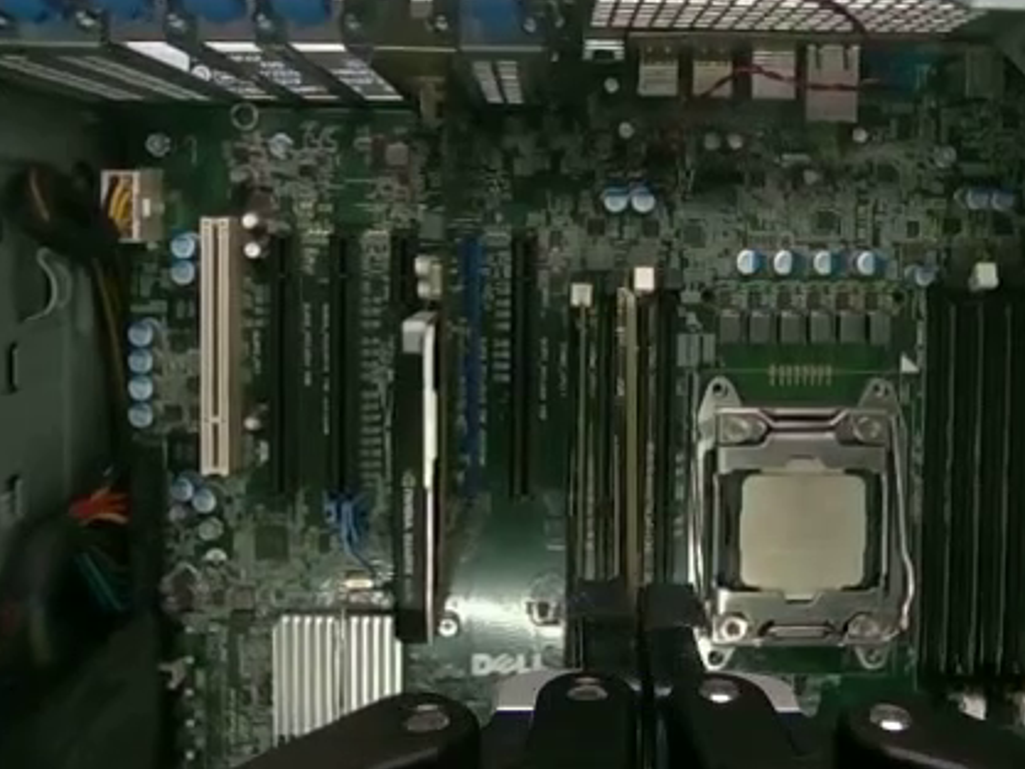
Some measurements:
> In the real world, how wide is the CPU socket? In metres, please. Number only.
0.074
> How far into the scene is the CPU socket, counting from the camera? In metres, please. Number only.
0.332
